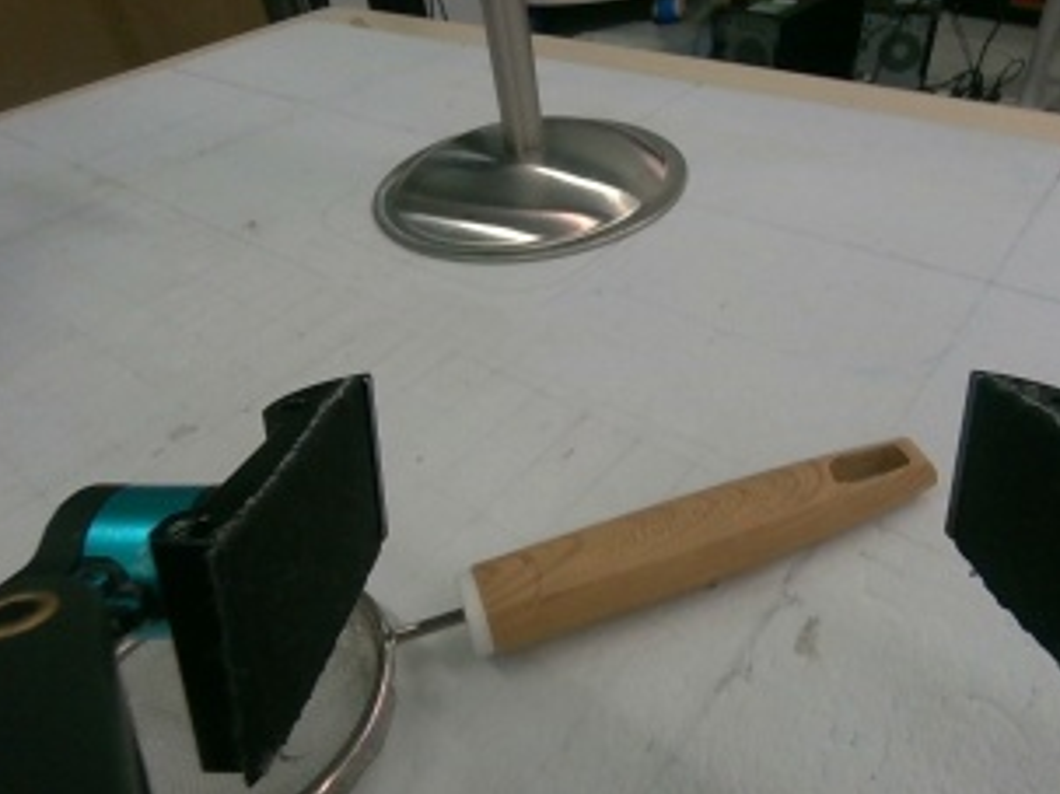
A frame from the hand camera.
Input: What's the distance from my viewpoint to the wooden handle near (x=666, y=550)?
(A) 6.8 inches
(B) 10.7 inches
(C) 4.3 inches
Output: A
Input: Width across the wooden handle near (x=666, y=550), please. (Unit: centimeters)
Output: 2.0 centimeters
